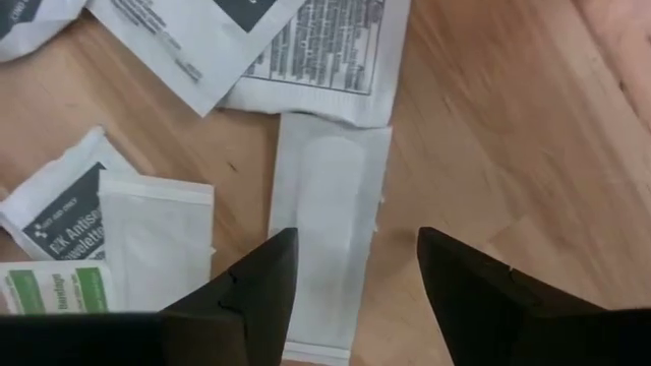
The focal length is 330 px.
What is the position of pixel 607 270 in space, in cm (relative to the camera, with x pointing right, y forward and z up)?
(9.7, 11.5, -3.0)

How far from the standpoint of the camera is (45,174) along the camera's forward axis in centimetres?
10.5

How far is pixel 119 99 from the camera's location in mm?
101

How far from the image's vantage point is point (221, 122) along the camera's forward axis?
0.103m

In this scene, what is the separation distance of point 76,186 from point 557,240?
162 mm

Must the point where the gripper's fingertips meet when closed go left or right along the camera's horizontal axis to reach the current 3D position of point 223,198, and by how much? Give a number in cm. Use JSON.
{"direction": "left", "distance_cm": 4.6}

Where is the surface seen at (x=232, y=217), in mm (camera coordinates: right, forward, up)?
(-33, 110, -11)

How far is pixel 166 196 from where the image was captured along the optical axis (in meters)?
0.107

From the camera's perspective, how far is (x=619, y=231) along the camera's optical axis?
0.367ft

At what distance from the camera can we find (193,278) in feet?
0.372

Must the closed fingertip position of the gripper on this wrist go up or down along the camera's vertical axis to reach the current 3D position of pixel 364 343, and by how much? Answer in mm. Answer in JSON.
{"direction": "down", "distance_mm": 40}

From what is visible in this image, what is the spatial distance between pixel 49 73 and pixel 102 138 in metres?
0.024

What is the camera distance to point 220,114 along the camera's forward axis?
103 millimetres

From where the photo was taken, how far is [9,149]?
0.104 meters

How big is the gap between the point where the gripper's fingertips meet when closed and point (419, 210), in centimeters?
2.1

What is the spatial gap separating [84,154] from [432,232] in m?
0.112

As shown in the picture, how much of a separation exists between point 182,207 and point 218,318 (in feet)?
0.226

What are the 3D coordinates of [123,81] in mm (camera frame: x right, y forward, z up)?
(-63, 100, 31)

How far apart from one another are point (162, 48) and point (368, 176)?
74mm

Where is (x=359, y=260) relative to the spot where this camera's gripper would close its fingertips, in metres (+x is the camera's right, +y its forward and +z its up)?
(-0.001, 0.004, -0.008)

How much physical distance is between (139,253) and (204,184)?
1.33 inches

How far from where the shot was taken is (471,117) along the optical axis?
0.103 metres
